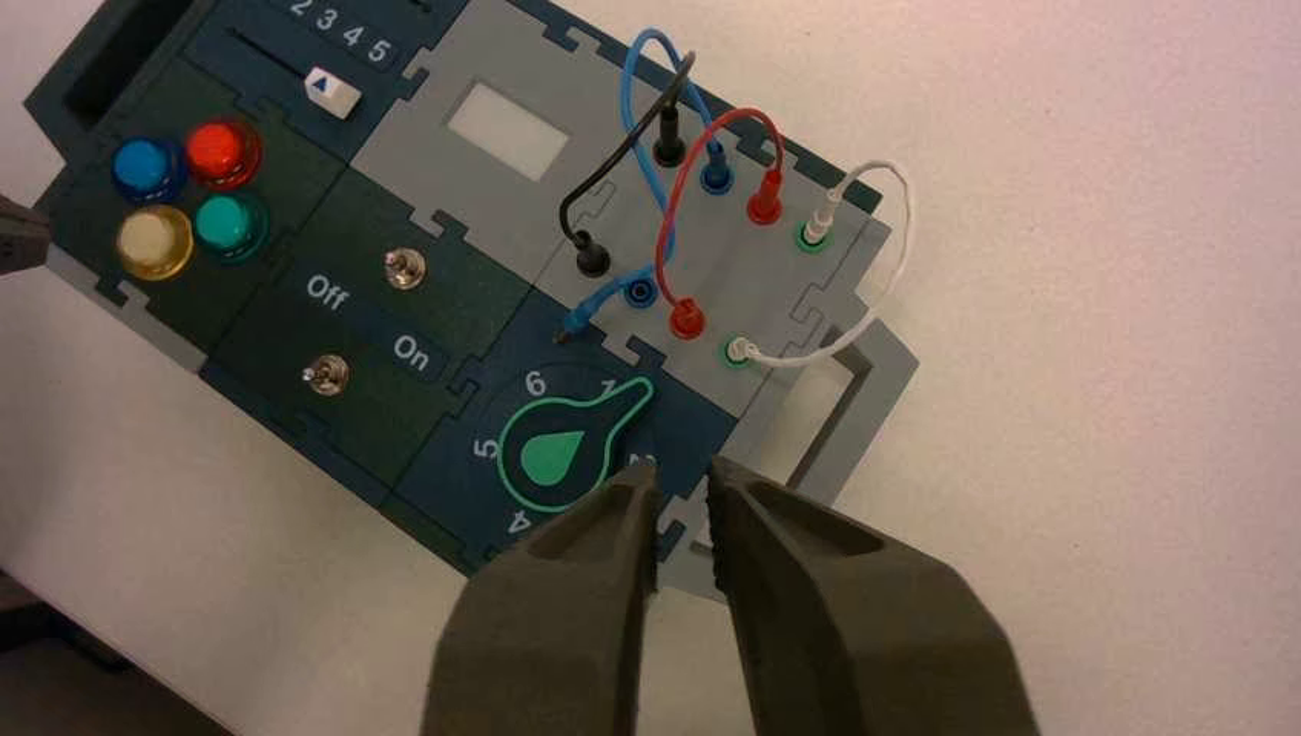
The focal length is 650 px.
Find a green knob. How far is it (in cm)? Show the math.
Pixel: (560, 451)
Endpoints: (503, 486), (651, 382)
Apparent size = sqrt((651 - 503)**2 + (486 - 382)**2) = 181 px
Actual size ~ 6.5 cm
Distance from the camera = focal length * actual size / apparent size = 650 * 6.5 / 181 = 23.3 cm
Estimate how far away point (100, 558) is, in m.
0.351
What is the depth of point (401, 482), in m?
0.259
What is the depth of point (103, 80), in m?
0.299
